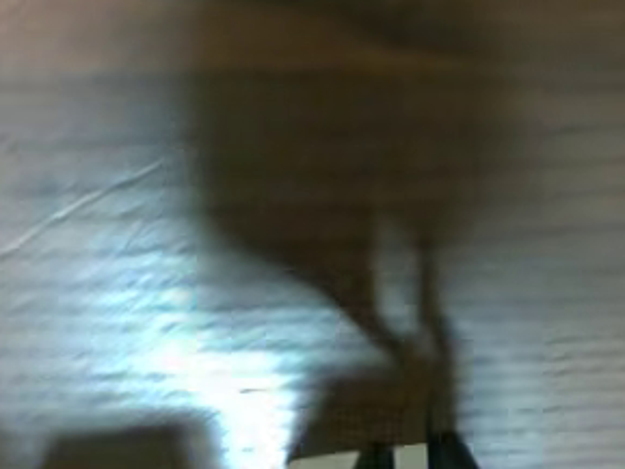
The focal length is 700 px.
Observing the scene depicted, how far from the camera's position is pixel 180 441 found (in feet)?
0.393

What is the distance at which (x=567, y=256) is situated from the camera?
106 millimetres

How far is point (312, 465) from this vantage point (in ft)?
0.392

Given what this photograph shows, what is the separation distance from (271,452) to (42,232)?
51 mm

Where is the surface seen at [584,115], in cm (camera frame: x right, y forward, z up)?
(4.0, 9.9, 1.8)

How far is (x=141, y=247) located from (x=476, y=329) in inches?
2.11

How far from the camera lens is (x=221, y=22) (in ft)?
0.319

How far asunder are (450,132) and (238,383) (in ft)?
0.172

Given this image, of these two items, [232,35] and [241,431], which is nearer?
[232,35]

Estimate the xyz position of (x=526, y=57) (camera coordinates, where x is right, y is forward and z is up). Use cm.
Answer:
(3.0, 9.7, 2.5)

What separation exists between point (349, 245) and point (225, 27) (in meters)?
0.036

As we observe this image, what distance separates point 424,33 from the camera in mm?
97

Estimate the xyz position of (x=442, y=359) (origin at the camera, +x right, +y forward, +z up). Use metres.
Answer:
(0.021, 0.113, -0.021)

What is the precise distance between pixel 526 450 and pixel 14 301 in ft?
0.285

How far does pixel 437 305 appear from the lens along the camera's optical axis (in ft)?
0.361

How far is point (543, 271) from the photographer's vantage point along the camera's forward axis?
107 millimetres

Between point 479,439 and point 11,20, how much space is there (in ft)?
0.313

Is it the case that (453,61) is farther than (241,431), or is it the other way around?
(241,431)

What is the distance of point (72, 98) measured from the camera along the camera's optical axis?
102mm

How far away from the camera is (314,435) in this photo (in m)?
0.119
